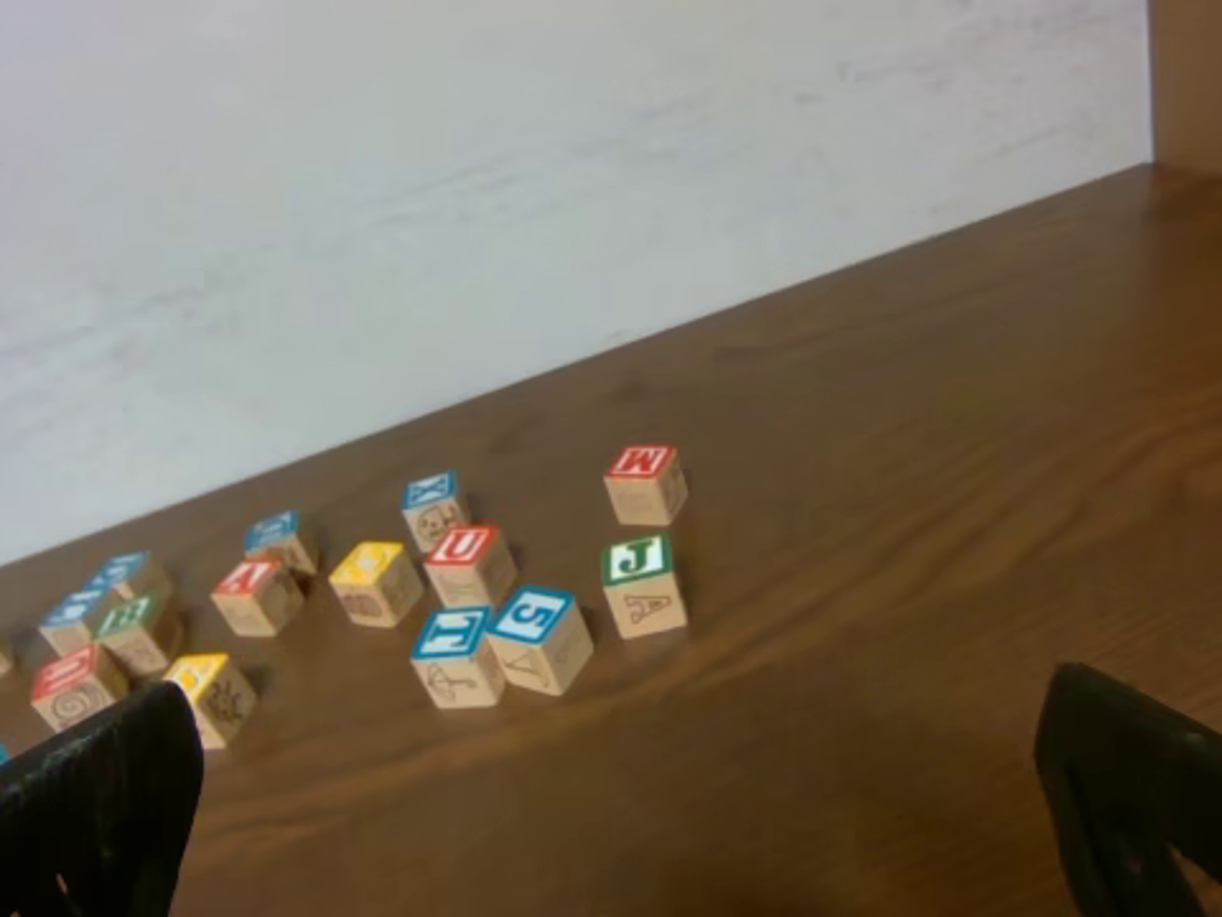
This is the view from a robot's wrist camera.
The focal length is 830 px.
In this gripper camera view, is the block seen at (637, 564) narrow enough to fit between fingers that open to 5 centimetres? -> yes
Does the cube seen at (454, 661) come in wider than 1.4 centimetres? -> yes
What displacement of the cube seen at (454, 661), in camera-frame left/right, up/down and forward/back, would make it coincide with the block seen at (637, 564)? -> right: 7.5 centimetres, then up: 3.7 centimetres, then forward: 1.6 centimetres
